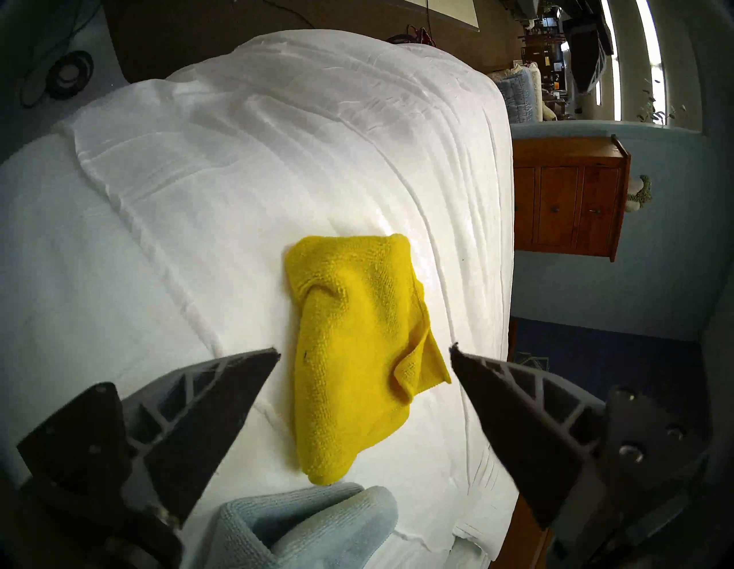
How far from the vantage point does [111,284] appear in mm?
106

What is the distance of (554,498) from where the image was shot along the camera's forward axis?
5.0cm

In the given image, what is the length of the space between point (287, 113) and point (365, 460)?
0.31 m

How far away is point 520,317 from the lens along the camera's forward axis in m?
2.53

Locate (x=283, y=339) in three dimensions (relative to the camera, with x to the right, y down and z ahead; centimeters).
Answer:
(-4.5, 3.4, 15.4)

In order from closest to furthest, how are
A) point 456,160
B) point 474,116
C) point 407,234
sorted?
1. point 407,234
2. point 456,160
3. point 474,116

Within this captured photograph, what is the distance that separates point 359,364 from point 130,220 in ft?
0.48

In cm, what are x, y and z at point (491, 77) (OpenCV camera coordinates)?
(138.4, -216.8, 266.7)

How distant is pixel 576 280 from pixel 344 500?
8.282 feet

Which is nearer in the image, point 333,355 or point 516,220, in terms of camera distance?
point 333,355

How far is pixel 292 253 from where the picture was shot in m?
0.16

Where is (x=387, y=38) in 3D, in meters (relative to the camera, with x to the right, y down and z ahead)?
(0.154, -1.490, 1.533)

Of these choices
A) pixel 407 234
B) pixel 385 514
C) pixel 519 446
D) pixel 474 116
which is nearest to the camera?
pixel 519 446

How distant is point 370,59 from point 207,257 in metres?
0.41

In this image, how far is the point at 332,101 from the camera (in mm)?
262

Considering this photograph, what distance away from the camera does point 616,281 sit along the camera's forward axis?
6.061 feet

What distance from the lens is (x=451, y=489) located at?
553mm

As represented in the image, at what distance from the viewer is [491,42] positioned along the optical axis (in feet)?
12.01

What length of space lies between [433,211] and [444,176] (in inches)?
2.26

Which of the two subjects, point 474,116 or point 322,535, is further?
point 474,116

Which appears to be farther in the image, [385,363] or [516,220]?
[516,220]

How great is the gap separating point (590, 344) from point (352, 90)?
2762 millimetres

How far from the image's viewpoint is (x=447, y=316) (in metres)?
0.36
